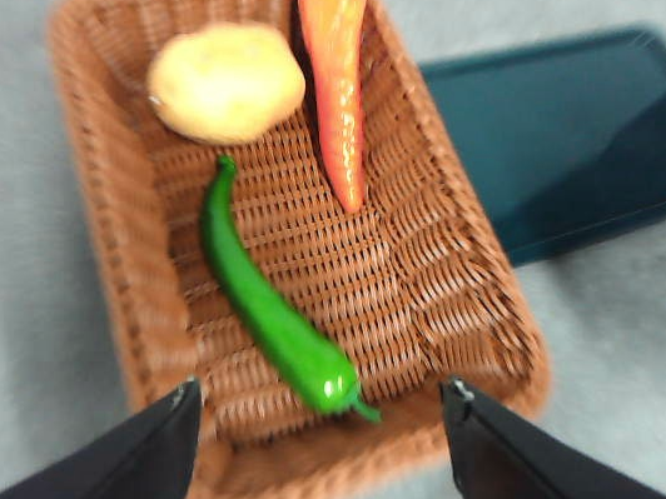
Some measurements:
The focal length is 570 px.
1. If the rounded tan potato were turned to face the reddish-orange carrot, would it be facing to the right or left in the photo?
Right
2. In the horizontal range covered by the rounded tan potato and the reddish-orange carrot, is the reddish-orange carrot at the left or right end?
Right
